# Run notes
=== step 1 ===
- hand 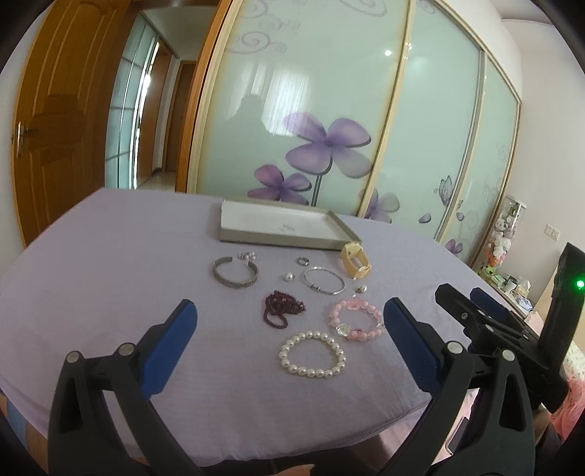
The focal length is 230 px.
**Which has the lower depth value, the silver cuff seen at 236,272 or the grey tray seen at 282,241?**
The silver cuff

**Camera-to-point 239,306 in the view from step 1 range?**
About 265 mm

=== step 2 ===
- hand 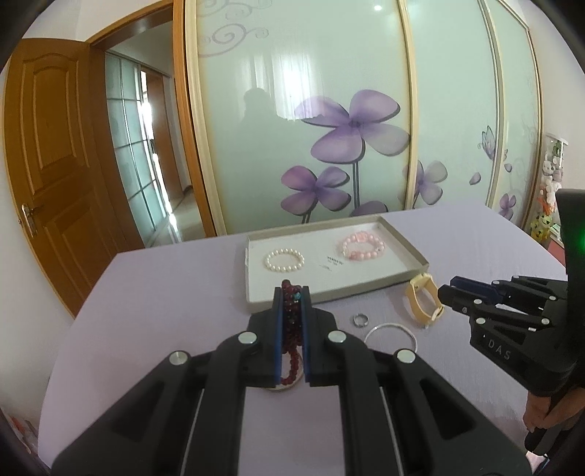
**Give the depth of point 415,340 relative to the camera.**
About 238 mm

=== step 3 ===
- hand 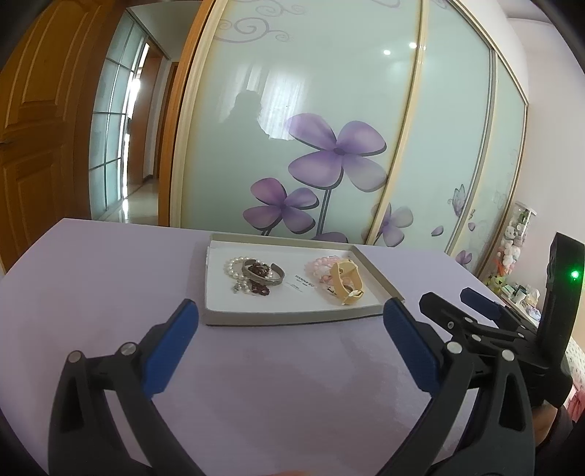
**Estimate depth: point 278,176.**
About 764 mm

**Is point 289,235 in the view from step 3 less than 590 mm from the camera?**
No

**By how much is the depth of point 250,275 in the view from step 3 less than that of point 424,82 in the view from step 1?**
541 mm

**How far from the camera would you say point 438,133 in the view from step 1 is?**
About 1036 mm

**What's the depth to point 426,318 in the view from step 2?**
About 247 mm

